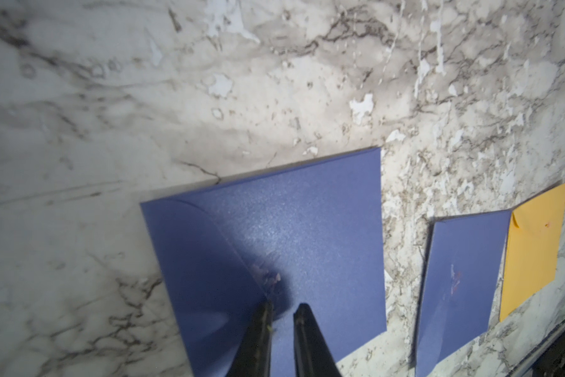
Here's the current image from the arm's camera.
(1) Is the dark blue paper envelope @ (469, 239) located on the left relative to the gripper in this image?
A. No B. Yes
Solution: A
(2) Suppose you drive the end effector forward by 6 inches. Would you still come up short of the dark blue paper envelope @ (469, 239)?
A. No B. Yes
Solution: A
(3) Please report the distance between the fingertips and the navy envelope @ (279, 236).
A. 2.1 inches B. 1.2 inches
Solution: B
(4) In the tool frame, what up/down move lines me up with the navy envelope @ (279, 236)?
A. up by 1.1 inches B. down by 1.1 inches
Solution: A
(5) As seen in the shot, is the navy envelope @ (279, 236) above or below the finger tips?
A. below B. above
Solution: B
